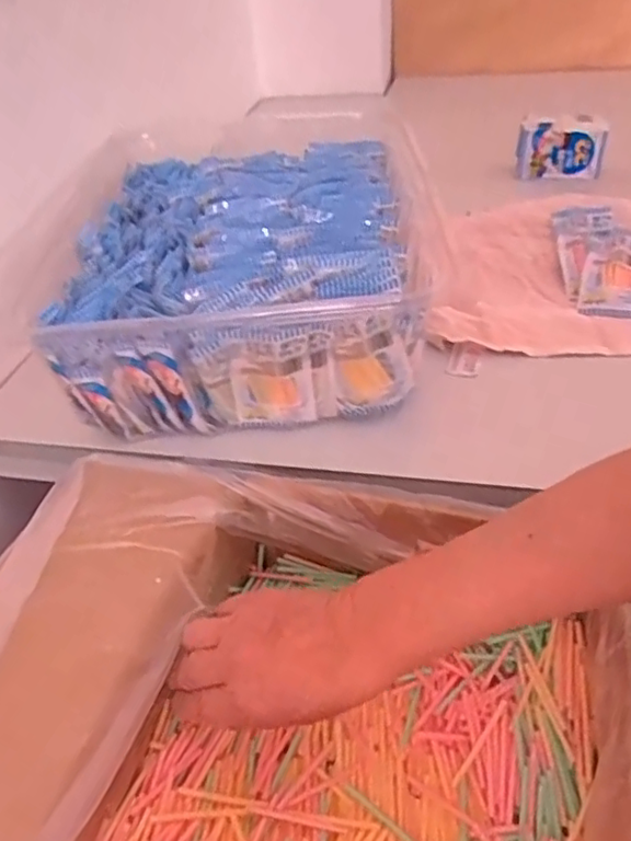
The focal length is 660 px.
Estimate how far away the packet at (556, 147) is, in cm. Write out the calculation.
Edges: (516, 147), (605, 147)
Actual span ~ 12.0 cm
Span in pixels = 605 - 516 = 89 px
Depth = focal length * actual span / span in pixels = 660 * 12.0 / 89 = 89.0 cm
